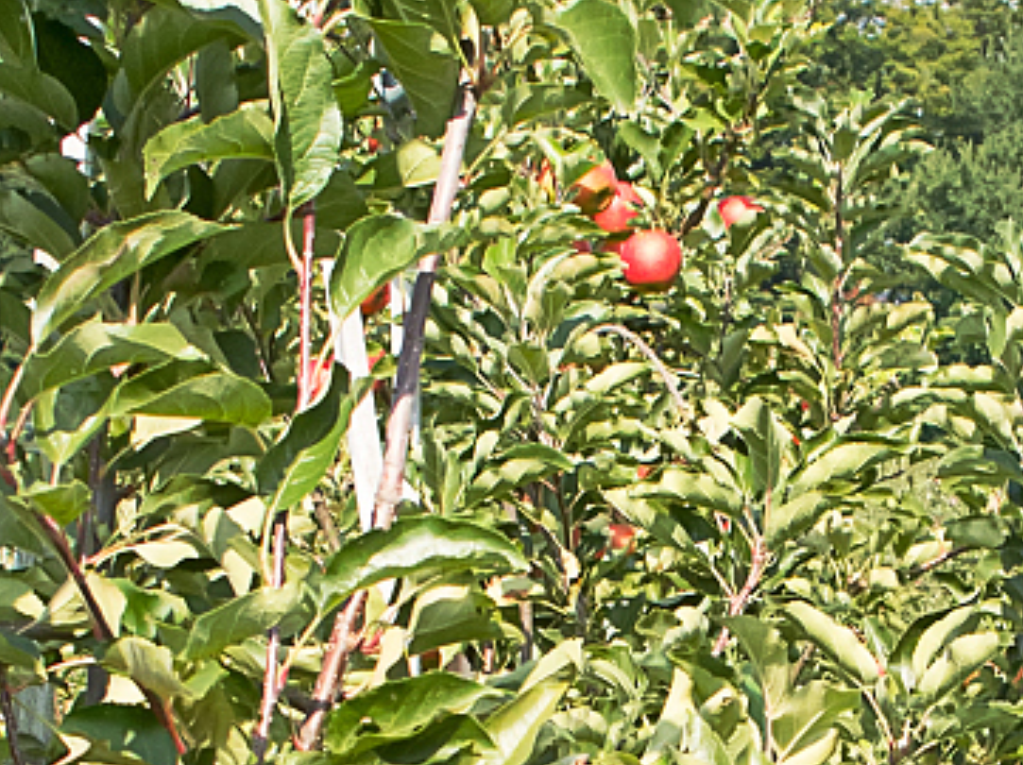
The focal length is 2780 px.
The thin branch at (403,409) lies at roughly 1.30m from the camera.
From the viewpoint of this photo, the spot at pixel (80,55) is 1.24m away.
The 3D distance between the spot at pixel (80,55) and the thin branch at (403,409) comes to 0.21m.
